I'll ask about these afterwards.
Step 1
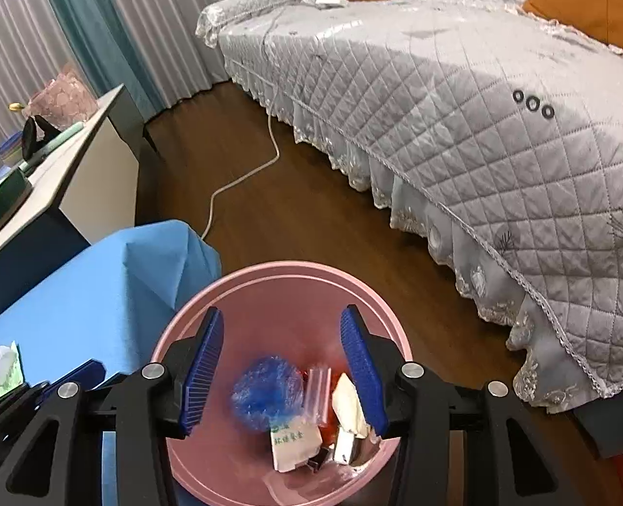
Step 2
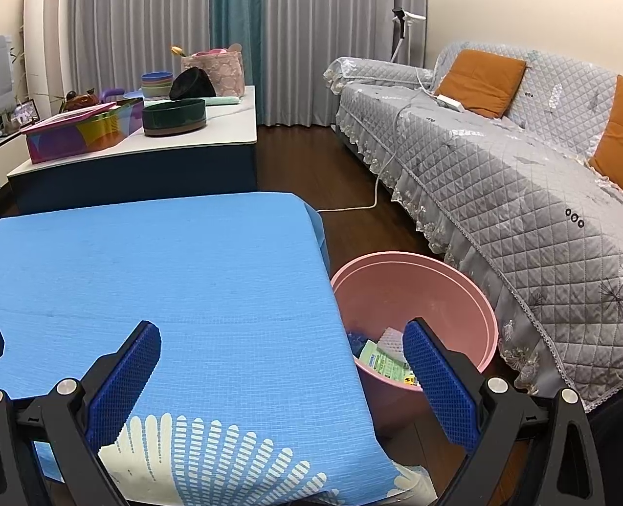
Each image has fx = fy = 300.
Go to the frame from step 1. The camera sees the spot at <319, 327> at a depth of 362 mm.
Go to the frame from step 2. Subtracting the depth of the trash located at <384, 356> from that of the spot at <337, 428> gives -290 mm.
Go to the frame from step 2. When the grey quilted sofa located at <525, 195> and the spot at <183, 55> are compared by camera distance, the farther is the spot at <183, 55>.
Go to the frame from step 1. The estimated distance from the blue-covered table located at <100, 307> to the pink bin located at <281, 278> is 217 mm.
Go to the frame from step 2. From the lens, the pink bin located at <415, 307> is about 498 mm away.
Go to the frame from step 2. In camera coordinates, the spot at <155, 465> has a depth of 164 mm.
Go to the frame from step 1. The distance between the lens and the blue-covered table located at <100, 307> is 282 mm.
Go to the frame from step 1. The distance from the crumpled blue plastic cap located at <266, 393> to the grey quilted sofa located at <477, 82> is 457 mm.
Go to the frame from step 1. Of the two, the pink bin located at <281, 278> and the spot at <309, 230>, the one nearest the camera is the pink bin located at <281, 278>.
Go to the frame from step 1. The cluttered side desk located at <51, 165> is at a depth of 441 mm.
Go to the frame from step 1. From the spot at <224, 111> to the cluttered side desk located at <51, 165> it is 1166 mm.
